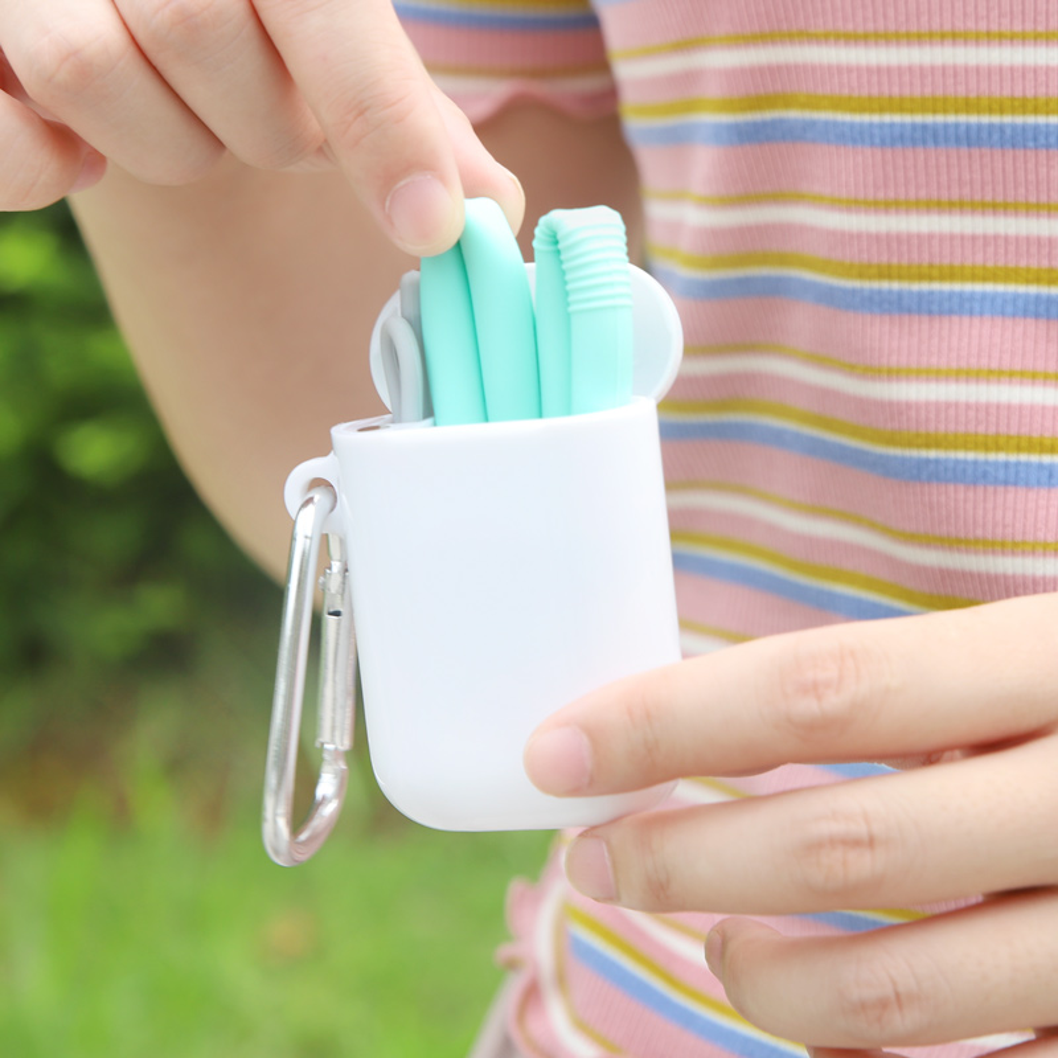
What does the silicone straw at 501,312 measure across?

0.009 m

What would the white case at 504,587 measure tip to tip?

0.089 m

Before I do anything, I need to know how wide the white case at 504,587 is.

0.062 m

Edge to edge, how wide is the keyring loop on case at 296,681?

0.013 m

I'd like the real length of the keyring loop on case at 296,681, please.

0.062 m

